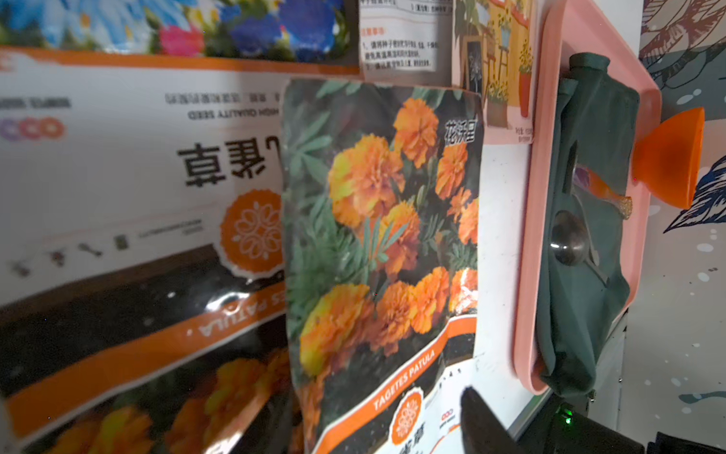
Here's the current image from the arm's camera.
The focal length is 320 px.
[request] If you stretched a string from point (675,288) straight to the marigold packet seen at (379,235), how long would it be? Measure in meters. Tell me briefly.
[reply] Around 0.568 metres, point to point.
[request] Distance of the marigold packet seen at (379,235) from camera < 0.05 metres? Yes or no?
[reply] No
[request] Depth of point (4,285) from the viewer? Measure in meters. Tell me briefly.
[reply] 0.066 metres.
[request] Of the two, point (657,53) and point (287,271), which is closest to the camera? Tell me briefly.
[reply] Point (287,271) sits closer.
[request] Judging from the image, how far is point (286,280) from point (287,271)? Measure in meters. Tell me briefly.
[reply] I get 0.002 metres.
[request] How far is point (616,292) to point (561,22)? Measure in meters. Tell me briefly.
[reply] It's about 0.317 metres.
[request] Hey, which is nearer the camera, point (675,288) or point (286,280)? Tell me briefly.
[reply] Point (286,280) is nearer the lens.
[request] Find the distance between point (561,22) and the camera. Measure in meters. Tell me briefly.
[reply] About 0.193 metres from the camera.
